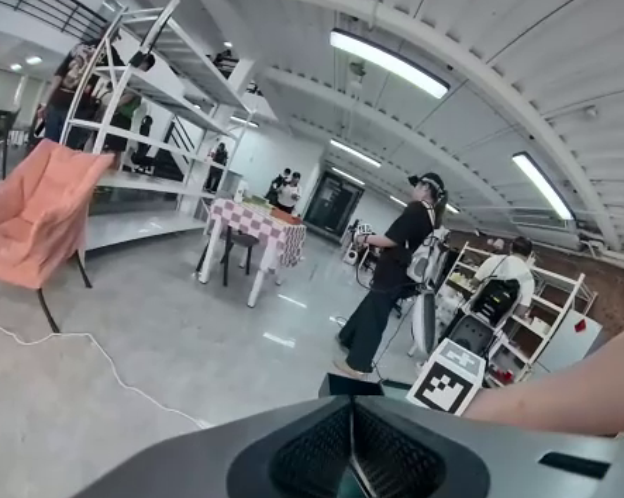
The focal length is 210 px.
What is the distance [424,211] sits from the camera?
51.93 inches

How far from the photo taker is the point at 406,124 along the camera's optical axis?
10.132 feet

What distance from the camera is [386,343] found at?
2057mm

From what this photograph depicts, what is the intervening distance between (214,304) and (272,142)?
15.594 feet

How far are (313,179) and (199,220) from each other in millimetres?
2932

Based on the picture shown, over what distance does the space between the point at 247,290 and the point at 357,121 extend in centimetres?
362.5

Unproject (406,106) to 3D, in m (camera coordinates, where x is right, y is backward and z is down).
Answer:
(1.226, -2.638, -2.097)

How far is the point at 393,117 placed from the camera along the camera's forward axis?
3094 millimetres

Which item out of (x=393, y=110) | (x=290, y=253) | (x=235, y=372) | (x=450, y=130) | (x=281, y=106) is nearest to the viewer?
(x=235, y=372)

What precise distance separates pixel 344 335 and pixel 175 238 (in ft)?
7.711

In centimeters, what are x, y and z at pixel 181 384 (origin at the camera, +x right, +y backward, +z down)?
(-69.2, -87.6, 63.8)

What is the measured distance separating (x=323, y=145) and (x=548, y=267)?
5386 mm

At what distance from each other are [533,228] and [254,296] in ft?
14.570

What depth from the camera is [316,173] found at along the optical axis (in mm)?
5265

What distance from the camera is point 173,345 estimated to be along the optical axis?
109.9 centimetres

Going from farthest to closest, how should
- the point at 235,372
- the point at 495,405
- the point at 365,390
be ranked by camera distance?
1. the point at 235,372
2. the point at 365,390
3. the point at 495,405

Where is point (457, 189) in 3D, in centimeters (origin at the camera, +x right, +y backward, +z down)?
(302.7, -392.6, -142.4)

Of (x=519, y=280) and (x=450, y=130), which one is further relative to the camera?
(x=450, y=130)

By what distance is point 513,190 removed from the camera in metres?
2.621

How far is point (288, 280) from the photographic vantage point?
273.8cm

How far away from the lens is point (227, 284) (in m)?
1.988

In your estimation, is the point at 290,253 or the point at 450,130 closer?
the point at 290,253
